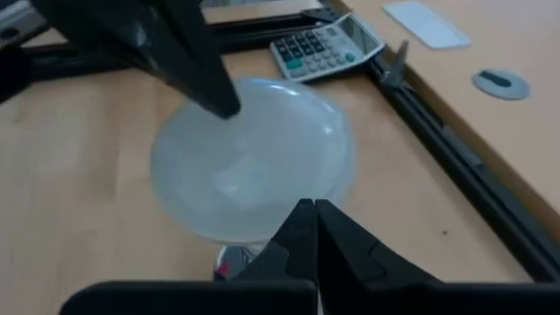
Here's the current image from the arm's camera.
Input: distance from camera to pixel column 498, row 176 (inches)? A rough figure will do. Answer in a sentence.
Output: The z-distance from the camera to pixel column 498, row 176 is 14 inches.
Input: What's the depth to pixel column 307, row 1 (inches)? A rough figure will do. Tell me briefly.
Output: The camera depth at pixel column 307, row 1 is 25 inches.
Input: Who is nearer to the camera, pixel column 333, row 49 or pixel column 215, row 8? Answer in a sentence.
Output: Of pixel column 215, row 8 and pixel column 333, row 49, the one nearer the lens is pixel column 333, row 49.
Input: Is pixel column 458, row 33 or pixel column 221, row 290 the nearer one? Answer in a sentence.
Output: Measured from the camera, the closer of pixel column 458, row 33 and pixel column 221, row 290 is pixel column 221, row 290.
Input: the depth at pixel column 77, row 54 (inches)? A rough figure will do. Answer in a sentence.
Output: The estimated depth of pixel column 77, row 54 from the camera is 19 inches.
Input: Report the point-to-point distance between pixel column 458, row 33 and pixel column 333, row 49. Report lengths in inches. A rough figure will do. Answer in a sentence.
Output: A string stretched from pixel column 458, row 33 to pixel column 333, row 49 would measure 10 inches.
